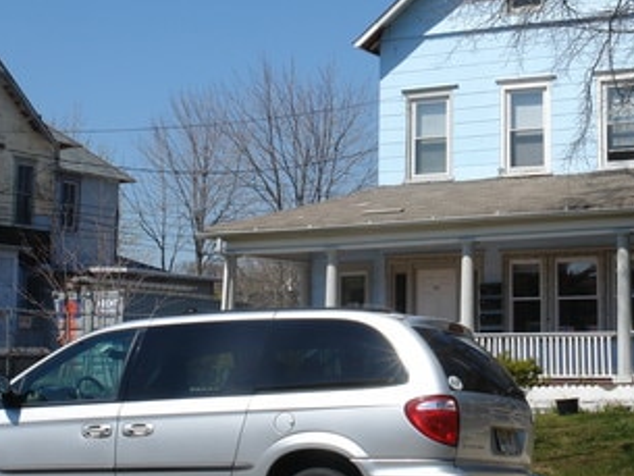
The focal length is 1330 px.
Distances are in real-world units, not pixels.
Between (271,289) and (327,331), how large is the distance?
45736 mm

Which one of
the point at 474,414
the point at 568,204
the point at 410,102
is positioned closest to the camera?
the point at 474,414

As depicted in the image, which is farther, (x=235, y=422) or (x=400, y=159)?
(x=400, y=159)

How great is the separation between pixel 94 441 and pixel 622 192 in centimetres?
1401

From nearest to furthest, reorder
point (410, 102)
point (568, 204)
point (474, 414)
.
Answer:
point (474, 414), point (568, 204), point (410, 102)

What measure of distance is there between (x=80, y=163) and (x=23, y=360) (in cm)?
1659

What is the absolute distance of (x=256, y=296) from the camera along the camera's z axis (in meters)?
55.7

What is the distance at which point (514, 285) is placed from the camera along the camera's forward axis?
81.8 feet

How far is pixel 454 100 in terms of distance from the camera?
25.7 m

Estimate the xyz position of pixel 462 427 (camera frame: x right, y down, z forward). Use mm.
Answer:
(967, 1255, 8863)

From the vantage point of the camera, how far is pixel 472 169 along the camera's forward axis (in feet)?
83.6

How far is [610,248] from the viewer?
23.7 metres

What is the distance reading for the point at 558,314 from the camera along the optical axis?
79.9ft

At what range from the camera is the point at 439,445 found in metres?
8.78

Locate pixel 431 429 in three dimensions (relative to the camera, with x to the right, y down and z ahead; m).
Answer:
(0.75, 1.26, 8.79)

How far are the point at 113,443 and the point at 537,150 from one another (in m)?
16.5

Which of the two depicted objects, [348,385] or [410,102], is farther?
[410,102]

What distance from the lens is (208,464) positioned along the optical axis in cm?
945

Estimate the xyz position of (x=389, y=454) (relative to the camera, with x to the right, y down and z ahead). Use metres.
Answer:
(0.48, 1.42, 8.85)

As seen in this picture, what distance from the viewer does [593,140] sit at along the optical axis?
2423 centimetres

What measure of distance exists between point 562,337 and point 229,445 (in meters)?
14.2

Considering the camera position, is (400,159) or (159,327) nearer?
(159,327)

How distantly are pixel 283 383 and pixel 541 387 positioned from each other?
44.0 ft
